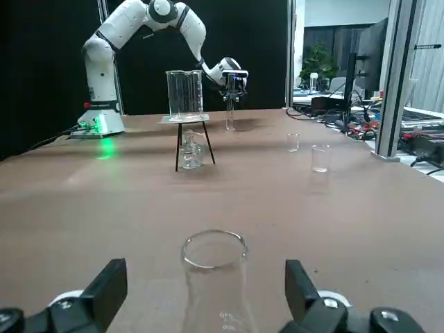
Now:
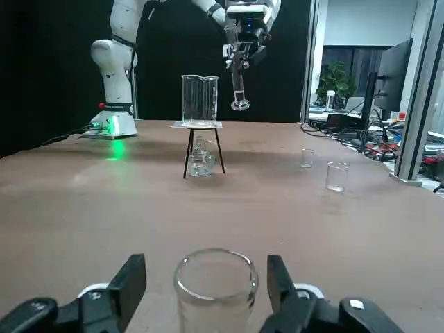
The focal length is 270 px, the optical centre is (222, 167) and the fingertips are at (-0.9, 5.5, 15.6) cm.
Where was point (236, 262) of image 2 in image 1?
[230, 240]
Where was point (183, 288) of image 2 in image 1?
[190, 262]
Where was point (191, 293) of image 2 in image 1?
[197, 265]
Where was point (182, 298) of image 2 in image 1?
[189, 269]
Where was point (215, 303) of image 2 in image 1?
[214, 271]
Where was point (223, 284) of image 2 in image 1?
[220, 262]
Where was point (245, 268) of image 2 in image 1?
[238, 245]
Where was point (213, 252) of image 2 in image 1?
[210, 233]
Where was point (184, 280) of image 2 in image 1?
[190, 256]
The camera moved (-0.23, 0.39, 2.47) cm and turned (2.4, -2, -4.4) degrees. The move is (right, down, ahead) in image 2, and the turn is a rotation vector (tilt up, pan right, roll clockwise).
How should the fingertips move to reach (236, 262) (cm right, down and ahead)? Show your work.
Same point in image 1: (230, 240)
Lens distortion: small
Corrected for the turn = (230, 240) rotated by (-2.4, 2, 4.4) degrees = (233, 253)
Parallax in y = 253 − 262 = -9 px, too small to triangulate
Depth by eye ≈ 19.0 cm
Right of the camera = (x − centre x) × depth ÷ focal length = (236 − 222) × 19.0 ÷ 270 = 1.0 cm
Down from the camera = (y − centre y) × depth ÷ focal length = (262 − 167) × 19.0 ÷ 270 = 6.7 cm
From the fingertips = (right, down, depth) − fingertips = (1.0, 6.7, 19.0) − (-0.9, 5.5, 15.6) = (1.9, 1.2, 3.4) cm
Is that point where the fingertips would close? no
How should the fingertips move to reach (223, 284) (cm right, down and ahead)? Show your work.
Same point in image 1: (220, 262)
Lens distortion: small
Corrected for the turn = (220, 262) rotated by (-2.4, 2, 4.4) degrees = (222, 275)
Parallax in y = 275 − 284 = -9 px, too small to triangulate
Depth by eye ≈ 17.2 cm
Right of the camera = (x − centre x) × depth ÷ focal length = (223 − 222) × 17.2 ÷ 270 = 0.1 cm
Down from the camera = (y − centre y) × depth ÷ focal length = (284 − 167) × 17.2 ÷ 270 = 7.5 cm
From the fingertips = (right, down, depth) − fingertips = (0.1, 7.5, 17.2) − (-0.9, 5.5, 15.6) = (1.0, 2.0, 1.6) cm
Is that point where the fingertips would close? no
